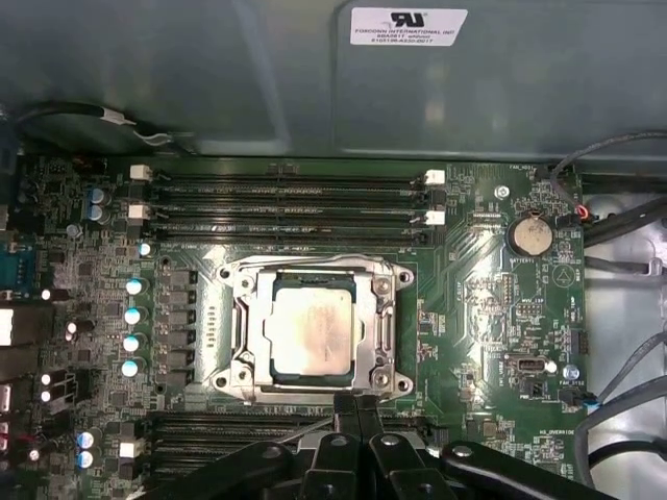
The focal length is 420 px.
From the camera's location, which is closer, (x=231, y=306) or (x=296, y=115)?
(x=296, y=115)

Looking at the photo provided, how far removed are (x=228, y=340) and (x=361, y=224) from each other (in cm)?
9.1

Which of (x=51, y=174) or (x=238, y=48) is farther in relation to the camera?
(x=51, y=174)

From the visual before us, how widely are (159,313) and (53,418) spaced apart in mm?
71

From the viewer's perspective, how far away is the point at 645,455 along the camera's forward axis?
8.83 inches

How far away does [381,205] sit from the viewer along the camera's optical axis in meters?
0.22

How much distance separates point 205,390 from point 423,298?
122 millimetres

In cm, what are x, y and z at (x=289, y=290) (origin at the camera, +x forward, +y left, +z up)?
(20.9, 2.1, -1.8)

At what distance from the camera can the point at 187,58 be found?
0.14m

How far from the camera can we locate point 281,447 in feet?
0.35

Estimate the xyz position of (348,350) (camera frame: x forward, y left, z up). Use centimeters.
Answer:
(20.7, -0.9, -4.8)

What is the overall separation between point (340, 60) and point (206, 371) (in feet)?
0.53

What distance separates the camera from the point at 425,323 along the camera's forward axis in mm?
215

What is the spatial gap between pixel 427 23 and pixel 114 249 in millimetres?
187

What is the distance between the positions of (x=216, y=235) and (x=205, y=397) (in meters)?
0.08

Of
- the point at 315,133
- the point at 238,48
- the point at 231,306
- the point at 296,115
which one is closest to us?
the point at 238,48

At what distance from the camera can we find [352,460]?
0.10 meters

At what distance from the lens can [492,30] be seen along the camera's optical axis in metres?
0.11

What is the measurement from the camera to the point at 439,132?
0.623 ft

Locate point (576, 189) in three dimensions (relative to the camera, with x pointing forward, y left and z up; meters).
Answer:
(0.221, -0.132, 0.035)

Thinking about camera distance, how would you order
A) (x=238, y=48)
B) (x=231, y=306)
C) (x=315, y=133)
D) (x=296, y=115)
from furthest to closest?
(x=231, y=306) > (x=315, y=133) > (x=296, y=115) > (x=238, y=48)

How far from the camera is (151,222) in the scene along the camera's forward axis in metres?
0.21

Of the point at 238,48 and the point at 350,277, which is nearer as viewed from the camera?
the point at 238,48
